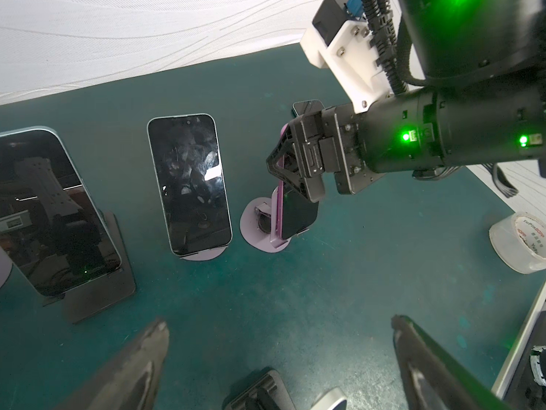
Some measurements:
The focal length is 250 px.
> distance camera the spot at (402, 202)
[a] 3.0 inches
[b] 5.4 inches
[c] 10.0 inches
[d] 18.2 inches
d
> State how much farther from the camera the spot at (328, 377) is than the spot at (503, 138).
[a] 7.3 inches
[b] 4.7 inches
a
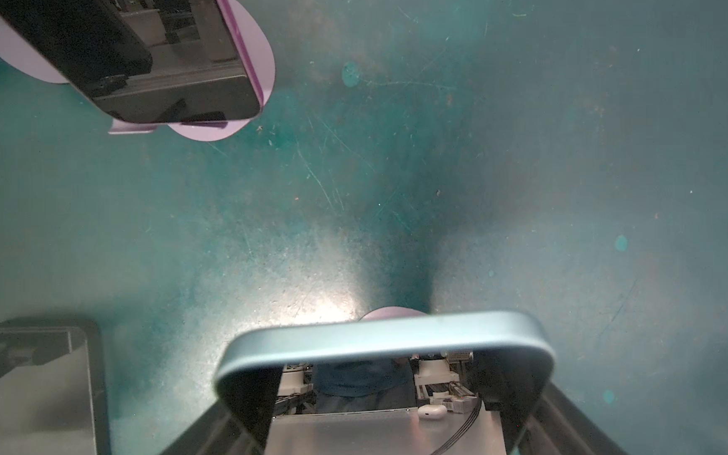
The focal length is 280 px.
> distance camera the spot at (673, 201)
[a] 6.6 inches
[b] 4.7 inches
a
